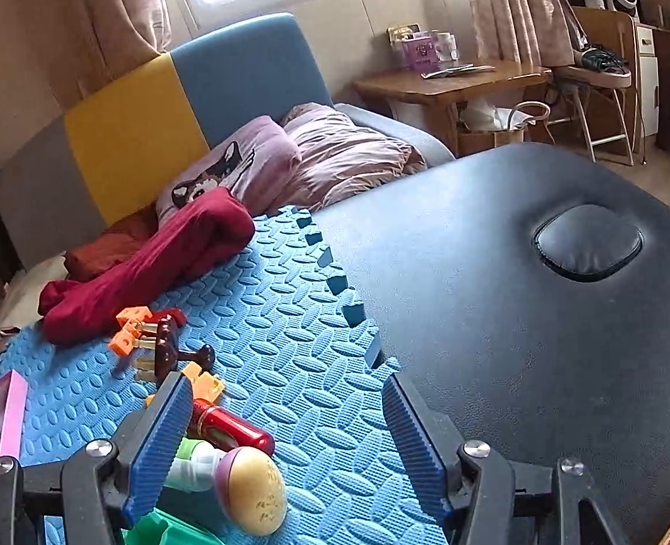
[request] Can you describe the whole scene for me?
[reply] A gripper reaches over a blue textured foam mat with a dark red cloth and a cluster of small colorful objects on it. Beside the mat is a black padded surface with an oval cushion set into it. Behind are pillows, a blue, yellow and grey headboard, curtains and a wooden table.
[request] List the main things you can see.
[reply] Gripper jaws, foam mat, cloth, small colorful objects, black padded table, pillows, headboard, wooden table, folding chair, curtains
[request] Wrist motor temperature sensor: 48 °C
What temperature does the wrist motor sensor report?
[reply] The wrist motor sensor reports 48 °C.
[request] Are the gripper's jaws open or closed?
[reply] Open
[request] How far away does the red cylindrical tube at [231, 428] sit from the point where this was shot? [millimetres]
[reply] 203 mm.
[request] camera to pixel [543, 171] distance pls
[millimetres]
[reply] 450 mm.
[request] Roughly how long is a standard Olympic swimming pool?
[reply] An Olympic swimming pool is 50 meters long.
[request] Give me the range from the camera to pixel [573, 264]. [millimetres]
[reply] 310 mm.
